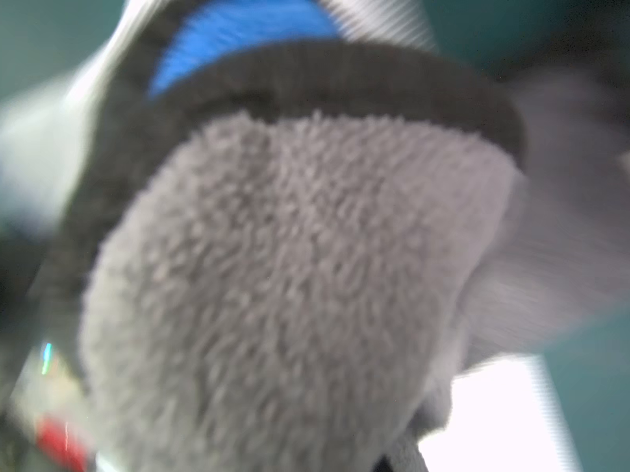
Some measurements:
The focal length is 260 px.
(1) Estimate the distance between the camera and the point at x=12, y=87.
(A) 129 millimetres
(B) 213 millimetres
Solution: (B) 213 millimetres
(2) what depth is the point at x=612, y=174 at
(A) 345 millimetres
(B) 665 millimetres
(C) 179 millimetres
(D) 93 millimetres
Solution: (D) 93 millimetres
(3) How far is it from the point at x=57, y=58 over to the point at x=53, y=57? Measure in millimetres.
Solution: 4 millimetres
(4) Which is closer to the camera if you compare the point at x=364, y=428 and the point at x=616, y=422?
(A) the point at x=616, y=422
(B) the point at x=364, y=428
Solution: (B) the point at x=364, y=428
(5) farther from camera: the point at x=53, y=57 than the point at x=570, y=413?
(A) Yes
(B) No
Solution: (A) Yes
